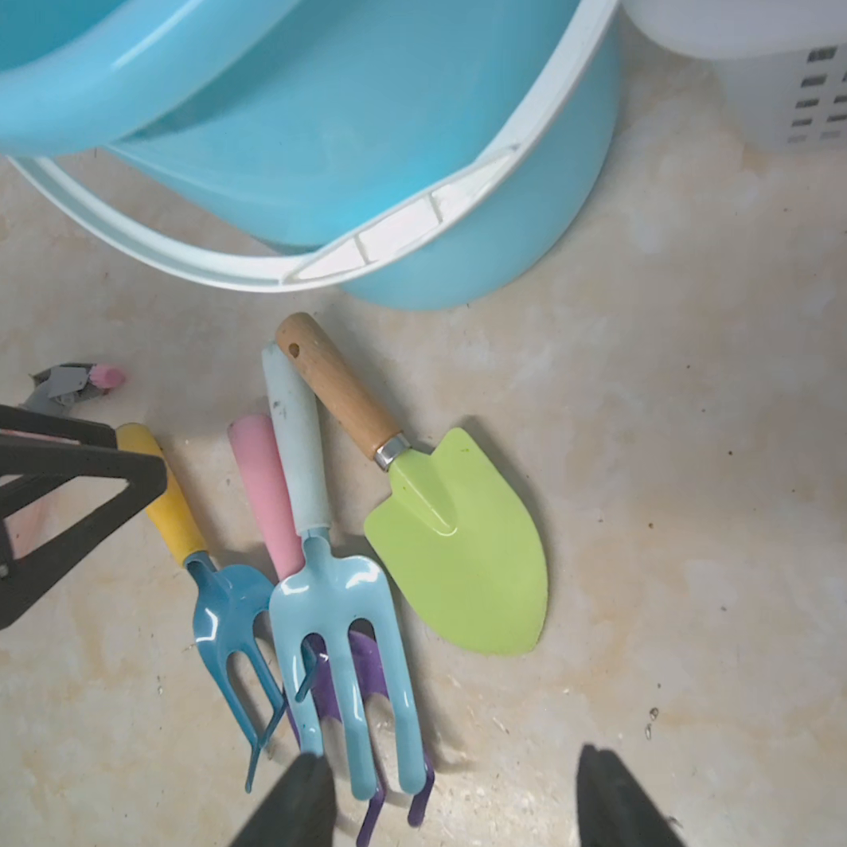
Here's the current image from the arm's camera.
Input: Which side would I find the light-blue rake seen at 340,610 on relative to my fingers, left or right?
Output: left
Input: 30 cm forward along the gripper axis — would that still leave it short of the light-blue rake seen at 340,610? Yes or no?
Output: no
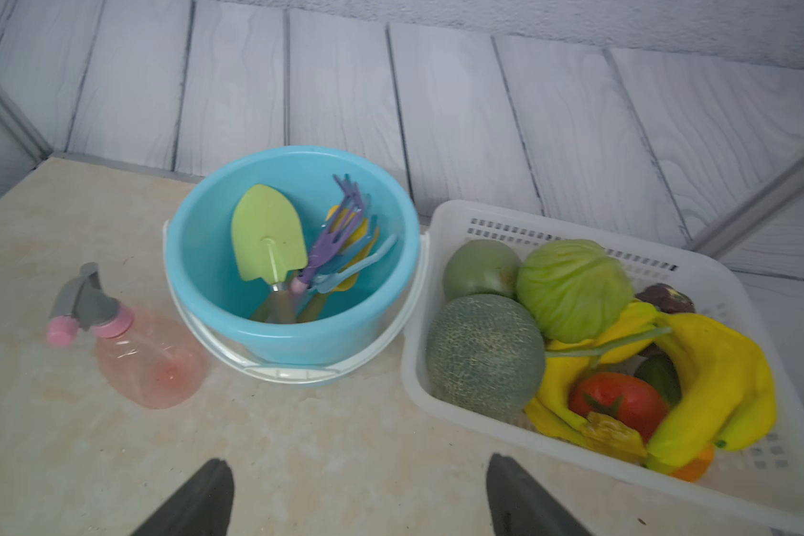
Input: Which side would I find the light-blue bucket seen at 193,282 on relative to my fingers, left or right?
Output: left
Input: 32 cm forward along the gripper axis — would that still leave it short of the yellow scoop seen at 358,231? Yes or no?
Output: no
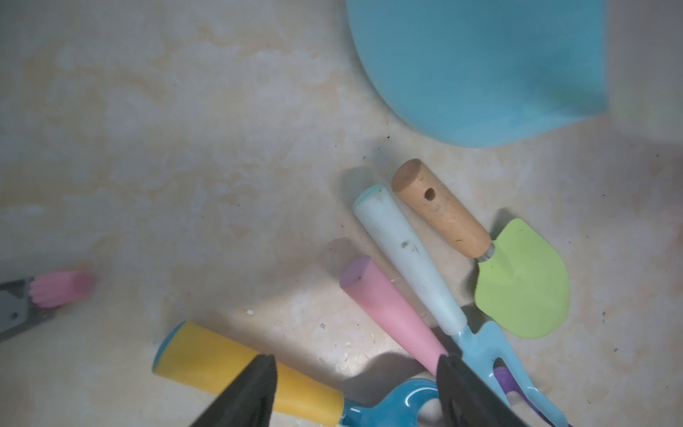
Input: Which side would I find the yellow handle seen at 221,365 on relative to my fingers, left or right?
Output: left
Input: 10 cm forward along the gripper axis — would that still leave it short of the pink handle seen at 387,310? Yes or no?
Output: no
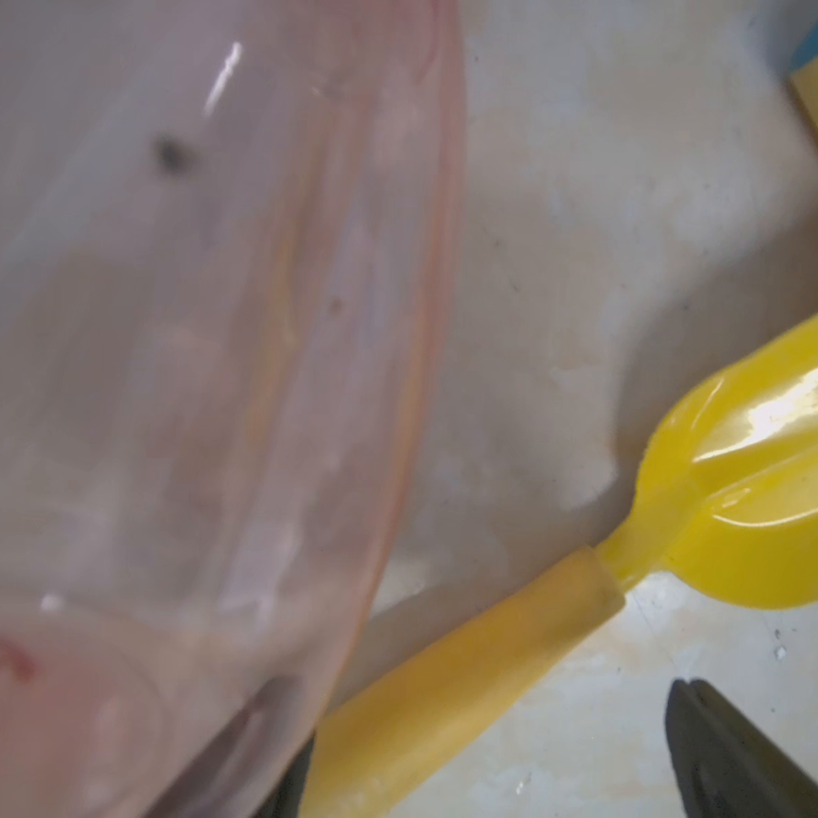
Input: Which side would I find the bottle seen at 88,354 on relative to my fingers, left or right?
Output: left
Input: 7 cm forward along the gripper axis — would that still leave it short of the bottle seen at 88,354? Yes or no?
Output: no
